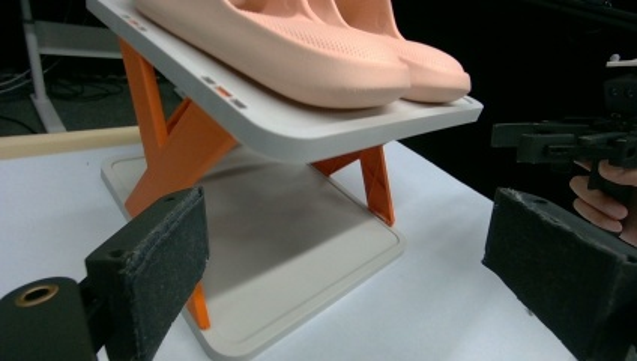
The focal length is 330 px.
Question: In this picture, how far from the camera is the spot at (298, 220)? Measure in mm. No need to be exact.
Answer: 350 mm

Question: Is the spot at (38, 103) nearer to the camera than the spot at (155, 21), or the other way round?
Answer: The spot at (155, 21)

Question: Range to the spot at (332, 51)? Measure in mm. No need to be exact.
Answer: 151 mm

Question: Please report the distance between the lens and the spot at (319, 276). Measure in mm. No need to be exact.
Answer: 293 mm

